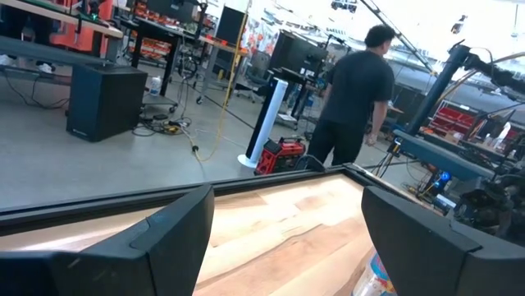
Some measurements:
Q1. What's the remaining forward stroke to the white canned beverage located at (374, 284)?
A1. 13 centimeters

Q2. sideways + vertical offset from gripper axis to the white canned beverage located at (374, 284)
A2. right: 11 centimeters and down: 19 centimeters

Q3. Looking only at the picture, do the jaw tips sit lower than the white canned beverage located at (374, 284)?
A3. no

